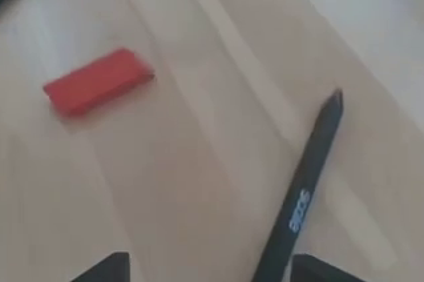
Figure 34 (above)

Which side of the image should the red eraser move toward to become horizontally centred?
Right.
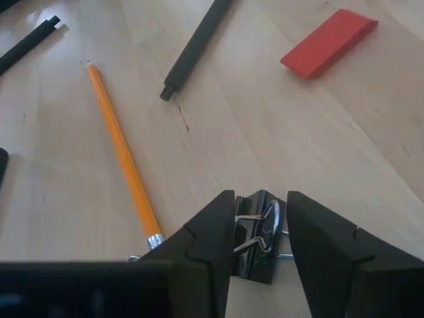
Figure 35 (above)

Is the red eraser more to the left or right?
Right.
